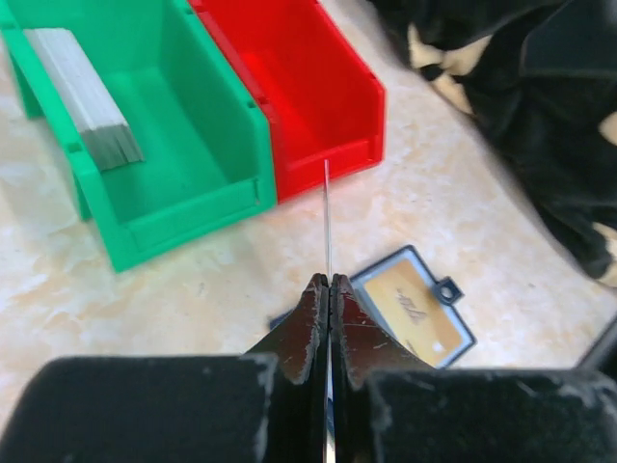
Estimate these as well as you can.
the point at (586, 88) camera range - 41.1 centimetres
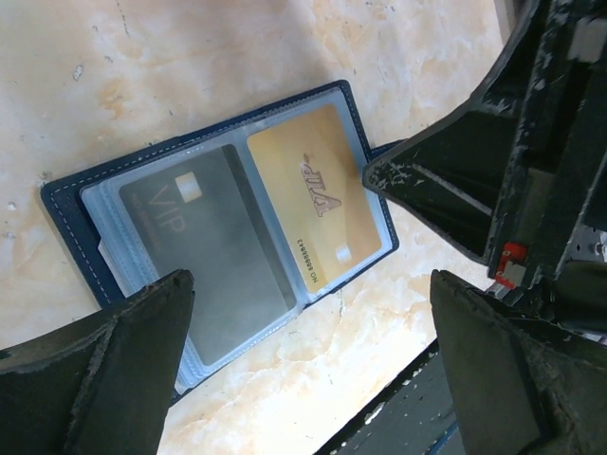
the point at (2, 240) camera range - 14.6 centimetres
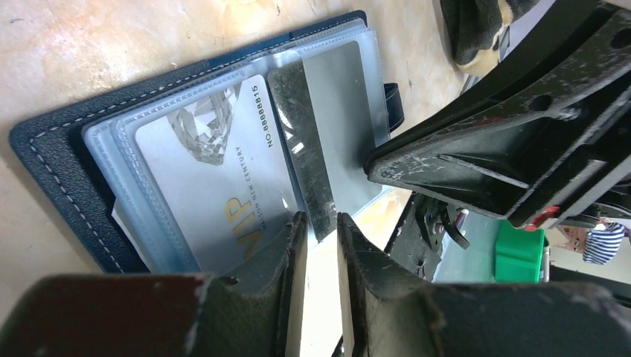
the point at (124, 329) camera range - 3.0 centimetres
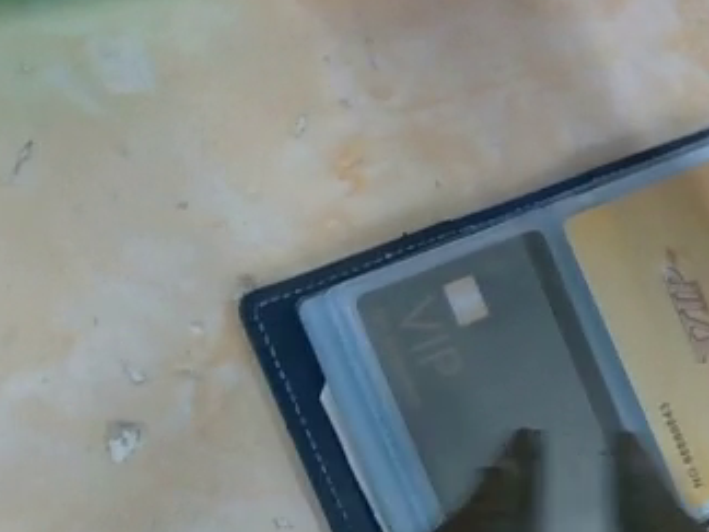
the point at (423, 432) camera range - 22.4 centimetres
